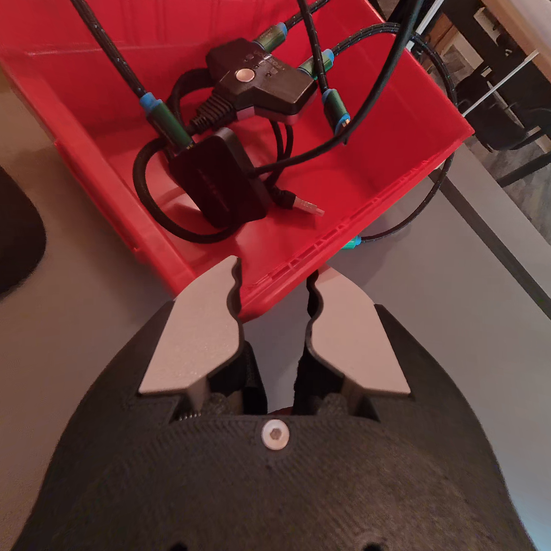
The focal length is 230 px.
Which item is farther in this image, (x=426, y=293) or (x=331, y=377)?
(x=426, y=293)

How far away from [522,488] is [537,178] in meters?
3.913

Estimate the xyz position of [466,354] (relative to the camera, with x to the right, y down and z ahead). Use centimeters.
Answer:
(22.6, 9.3, 27.3)

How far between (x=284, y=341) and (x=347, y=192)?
0.188 meters

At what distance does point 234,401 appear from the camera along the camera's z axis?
162 mm

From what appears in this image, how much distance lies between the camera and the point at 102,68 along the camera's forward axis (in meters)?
0.162

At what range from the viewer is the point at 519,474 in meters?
0.244

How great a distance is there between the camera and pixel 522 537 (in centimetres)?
4.0

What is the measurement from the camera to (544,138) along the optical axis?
10.271ft

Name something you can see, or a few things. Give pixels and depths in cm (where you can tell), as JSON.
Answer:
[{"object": "grey table", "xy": [432, 313], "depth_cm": 27.4}, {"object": "small silver-tipped connector", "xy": [307, 205], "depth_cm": 22.9}, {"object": "red bin", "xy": [298, 247]}, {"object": "black rectangular adapter", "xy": [220, 184], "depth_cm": 15.5}, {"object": "switch", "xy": [259, 80], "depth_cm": 16.4}, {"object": "teal plug", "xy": [350, 243]}]

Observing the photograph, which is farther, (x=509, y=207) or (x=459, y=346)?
(x=509, y=207)

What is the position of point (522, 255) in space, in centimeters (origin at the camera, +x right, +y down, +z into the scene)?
(43.3, -3.5, 40.5)

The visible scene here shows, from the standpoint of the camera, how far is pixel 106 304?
15.7 centimetres

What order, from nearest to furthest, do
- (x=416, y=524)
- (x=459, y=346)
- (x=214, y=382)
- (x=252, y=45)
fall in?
(x=416, y=524) → (x=214, y=382) → (x=252, y=45) → (x=459, y=346)

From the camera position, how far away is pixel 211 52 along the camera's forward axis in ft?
0.561

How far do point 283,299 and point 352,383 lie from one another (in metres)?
0.144

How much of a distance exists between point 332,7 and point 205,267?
0.286m

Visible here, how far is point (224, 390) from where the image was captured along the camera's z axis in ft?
0.233
